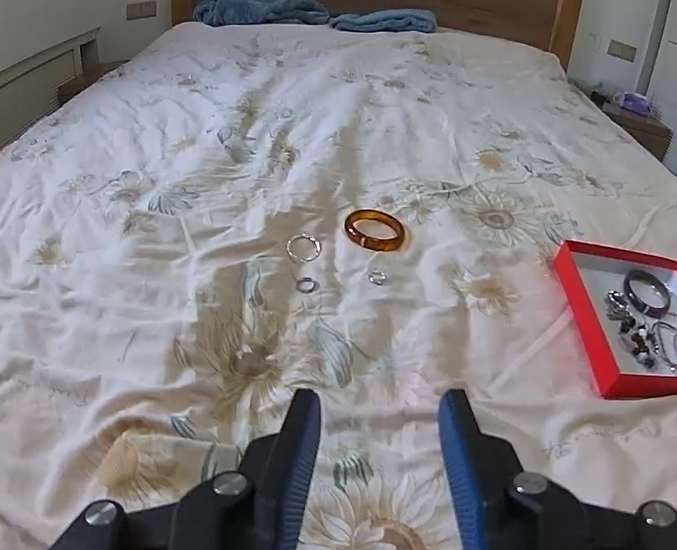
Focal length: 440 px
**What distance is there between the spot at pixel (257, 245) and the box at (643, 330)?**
I get 18.0in.

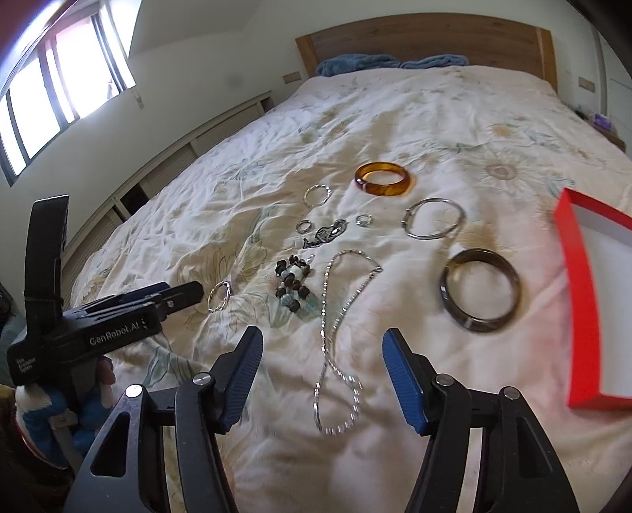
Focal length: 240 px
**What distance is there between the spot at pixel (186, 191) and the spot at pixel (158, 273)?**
I get 13.7in.

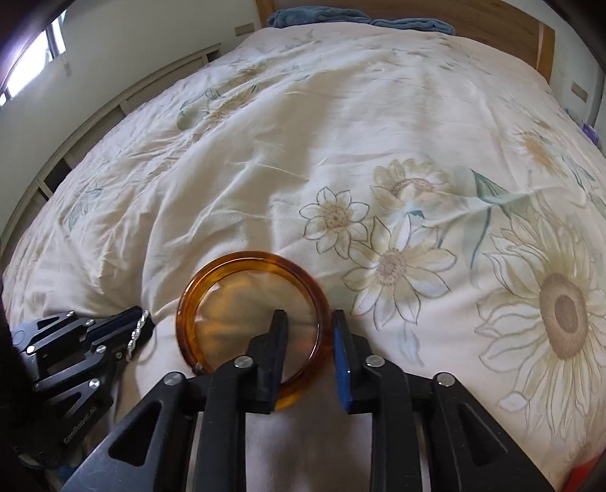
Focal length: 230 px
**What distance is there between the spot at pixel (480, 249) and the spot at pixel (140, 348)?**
I get 7.6in.

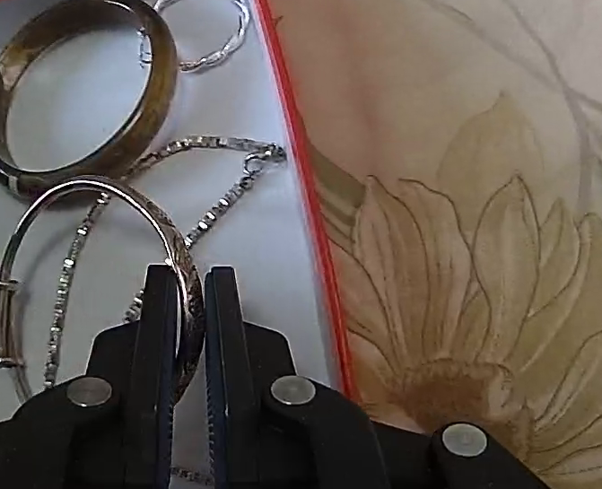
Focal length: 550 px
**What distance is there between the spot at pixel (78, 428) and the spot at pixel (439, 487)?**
I get 2.1in.

